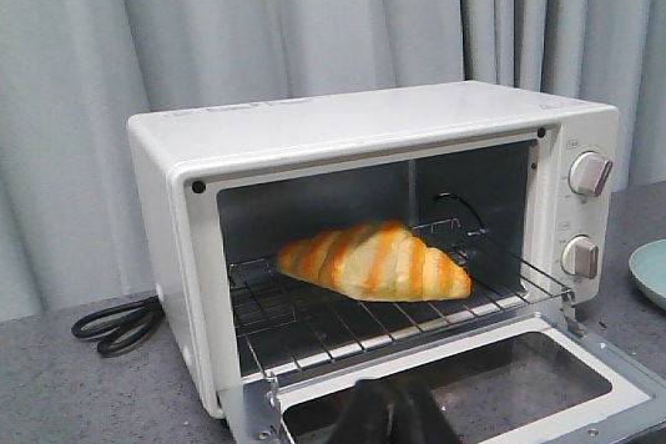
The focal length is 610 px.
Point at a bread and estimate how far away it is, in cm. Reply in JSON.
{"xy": [368, 261], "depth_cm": 44.9}
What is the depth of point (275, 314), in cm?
53.2
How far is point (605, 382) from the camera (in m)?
0.448
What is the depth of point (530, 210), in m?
0.516
